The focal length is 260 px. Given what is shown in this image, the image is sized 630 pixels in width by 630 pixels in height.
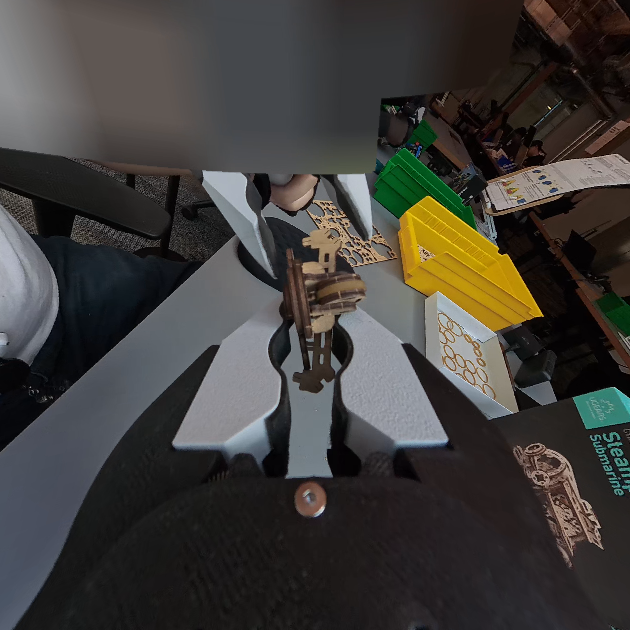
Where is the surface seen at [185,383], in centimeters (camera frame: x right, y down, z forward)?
(-3.9, 2.1, 8.0)

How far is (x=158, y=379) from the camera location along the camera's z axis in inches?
8.92

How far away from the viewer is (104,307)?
34.8cm

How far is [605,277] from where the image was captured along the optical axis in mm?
2001

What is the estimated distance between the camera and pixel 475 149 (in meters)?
4.67

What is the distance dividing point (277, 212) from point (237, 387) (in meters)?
0.41

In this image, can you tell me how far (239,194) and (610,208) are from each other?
7.41m

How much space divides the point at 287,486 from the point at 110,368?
0.23 m

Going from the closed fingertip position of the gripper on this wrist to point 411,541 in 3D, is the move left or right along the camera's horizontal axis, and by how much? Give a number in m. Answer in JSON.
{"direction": "right", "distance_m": 0.018}

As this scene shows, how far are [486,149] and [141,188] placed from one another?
16.541 ft

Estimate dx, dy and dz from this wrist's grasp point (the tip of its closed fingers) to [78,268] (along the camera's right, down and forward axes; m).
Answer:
(-0.309, -0.047, 0.194)

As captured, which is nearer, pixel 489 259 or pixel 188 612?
pixel 188 612

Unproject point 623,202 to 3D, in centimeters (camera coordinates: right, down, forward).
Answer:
(548.9, -200.1, 470.6)

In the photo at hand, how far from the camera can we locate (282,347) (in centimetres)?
10.6

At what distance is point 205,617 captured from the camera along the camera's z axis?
0.04 m

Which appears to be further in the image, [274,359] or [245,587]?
[274,359]

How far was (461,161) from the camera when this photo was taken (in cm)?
155.3

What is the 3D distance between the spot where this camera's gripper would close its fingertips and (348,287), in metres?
0.06

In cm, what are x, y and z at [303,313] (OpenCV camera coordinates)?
(-0.4, 0.0, 9.5)

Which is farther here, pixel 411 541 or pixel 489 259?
pixel 489 259

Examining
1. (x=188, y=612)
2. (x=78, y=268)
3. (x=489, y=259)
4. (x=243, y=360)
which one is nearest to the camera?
(x=188, y=612)

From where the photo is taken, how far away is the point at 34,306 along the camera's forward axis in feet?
0.84

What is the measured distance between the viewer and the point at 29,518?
0.15 meters

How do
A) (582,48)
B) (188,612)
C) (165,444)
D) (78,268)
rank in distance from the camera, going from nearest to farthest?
(188,612), (165,444), (78,268), (582,48)

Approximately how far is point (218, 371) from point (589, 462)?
39.2 centimetres

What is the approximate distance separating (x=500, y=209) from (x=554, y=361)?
69.1 cm

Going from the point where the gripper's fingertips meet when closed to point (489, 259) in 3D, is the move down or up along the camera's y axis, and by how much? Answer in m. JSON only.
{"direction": "up", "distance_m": 0.129}
